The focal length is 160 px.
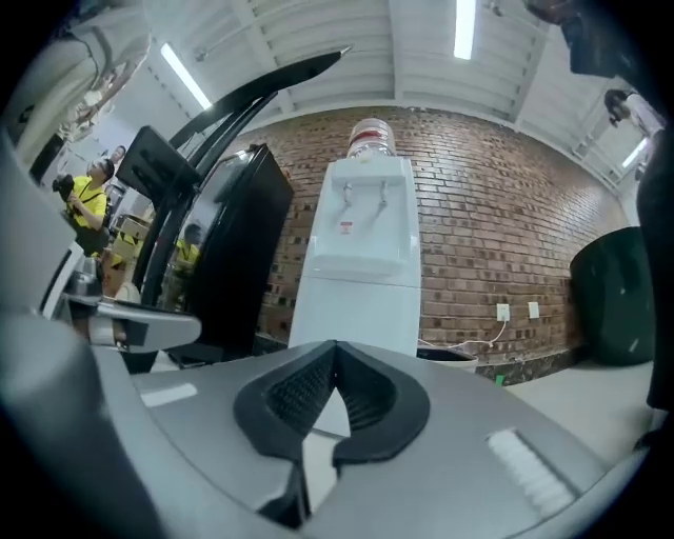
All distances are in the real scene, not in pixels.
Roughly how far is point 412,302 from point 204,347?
61.9 centimetres

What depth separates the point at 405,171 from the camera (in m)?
0.435

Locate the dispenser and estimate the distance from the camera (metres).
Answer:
(362, 262), 0.358 metres

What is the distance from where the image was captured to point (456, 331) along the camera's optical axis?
595 mm

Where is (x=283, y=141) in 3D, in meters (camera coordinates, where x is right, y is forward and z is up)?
(-0.539, 1.325, 1.252)

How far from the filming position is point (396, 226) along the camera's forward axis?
0.410m

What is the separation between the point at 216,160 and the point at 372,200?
623mm

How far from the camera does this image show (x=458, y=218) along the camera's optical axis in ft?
2.476

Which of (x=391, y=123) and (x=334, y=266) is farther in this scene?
(x=391, y=123)

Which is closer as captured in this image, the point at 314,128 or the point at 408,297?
the point at 408,297

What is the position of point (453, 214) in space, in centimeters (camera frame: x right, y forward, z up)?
(66.8, 76.9, 29.1)

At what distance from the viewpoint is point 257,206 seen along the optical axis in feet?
2.278

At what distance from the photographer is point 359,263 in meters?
0.361

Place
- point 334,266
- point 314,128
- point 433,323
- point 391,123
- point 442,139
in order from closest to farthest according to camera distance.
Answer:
1. point 334,266
2. point 433,323
3. point 442,139
4. point 391,123
5. point 314,128

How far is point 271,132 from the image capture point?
148.9 centimetres

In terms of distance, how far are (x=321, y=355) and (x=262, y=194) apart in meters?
0.830

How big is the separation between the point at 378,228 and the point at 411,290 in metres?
0.189

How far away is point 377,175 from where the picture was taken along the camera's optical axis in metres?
0.446
